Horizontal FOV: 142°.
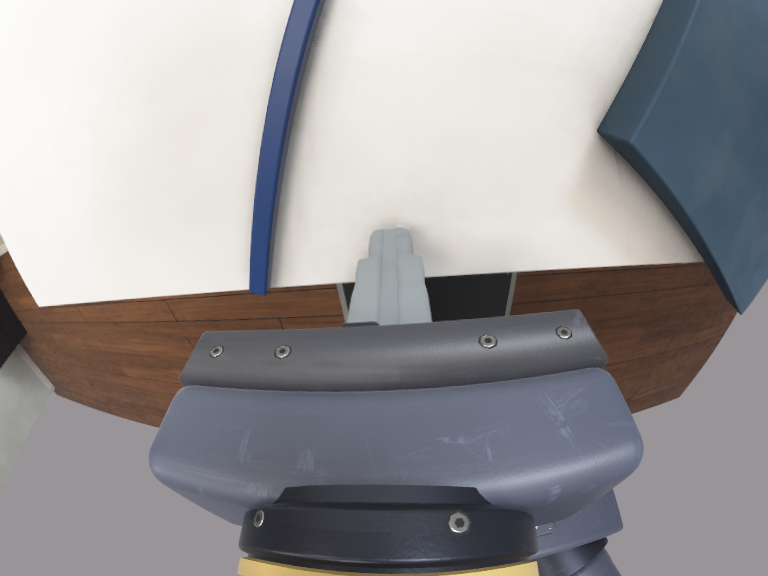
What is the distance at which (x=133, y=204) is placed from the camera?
0.519 feet

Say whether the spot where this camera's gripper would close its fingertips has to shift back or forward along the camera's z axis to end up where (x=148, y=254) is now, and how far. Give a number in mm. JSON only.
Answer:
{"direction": "forward", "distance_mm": 19}

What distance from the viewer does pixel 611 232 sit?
16.3 cm

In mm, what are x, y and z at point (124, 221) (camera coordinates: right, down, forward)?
(-187, -48, 165)

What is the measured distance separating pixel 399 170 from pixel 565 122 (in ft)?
0.309

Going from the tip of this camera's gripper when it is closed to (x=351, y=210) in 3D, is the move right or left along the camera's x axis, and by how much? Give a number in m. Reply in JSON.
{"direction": "left", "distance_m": 0.022}

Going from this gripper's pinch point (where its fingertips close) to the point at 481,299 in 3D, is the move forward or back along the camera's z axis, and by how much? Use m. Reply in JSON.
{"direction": "forward", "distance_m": 0.652}

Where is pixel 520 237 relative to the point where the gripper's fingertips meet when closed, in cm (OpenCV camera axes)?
(7.7, -0.7, 0.8)

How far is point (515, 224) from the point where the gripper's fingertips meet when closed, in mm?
73

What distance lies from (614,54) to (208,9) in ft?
0.698

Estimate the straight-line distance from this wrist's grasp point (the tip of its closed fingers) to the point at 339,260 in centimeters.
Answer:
3.7

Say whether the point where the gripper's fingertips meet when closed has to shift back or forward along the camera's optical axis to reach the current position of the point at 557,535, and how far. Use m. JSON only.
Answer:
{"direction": "forward", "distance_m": 0.076}

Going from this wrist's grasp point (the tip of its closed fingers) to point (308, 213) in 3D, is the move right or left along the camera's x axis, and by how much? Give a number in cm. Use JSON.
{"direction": "left", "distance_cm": 4.6}

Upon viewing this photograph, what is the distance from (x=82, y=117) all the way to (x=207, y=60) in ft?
0.375

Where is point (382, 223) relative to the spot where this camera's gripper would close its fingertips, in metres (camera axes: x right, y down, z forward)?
(-0.005, -0.013, 0.006)

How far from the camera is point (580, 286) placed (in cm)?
108.3

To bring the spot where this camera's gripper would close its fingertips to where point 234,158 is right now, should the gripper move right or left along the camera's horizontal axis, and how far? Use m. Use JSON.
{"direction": "left", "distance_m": 0.085}

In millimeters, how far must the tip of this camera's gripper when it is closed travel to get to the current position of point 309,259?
53

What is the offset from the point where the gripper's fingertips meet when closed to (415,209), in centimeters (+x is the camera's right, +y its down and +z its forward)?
(1.3, -2.0, 0.1)

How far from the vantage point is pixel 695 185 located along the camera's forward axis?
4.18 inches
